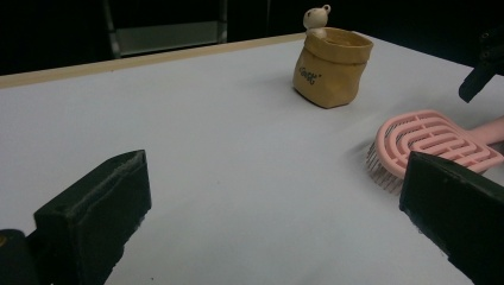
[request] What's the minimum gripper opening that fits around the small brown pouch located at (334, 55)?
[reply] About 7cm.
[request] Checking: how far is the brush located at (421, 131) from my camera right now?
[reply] About 23cm.
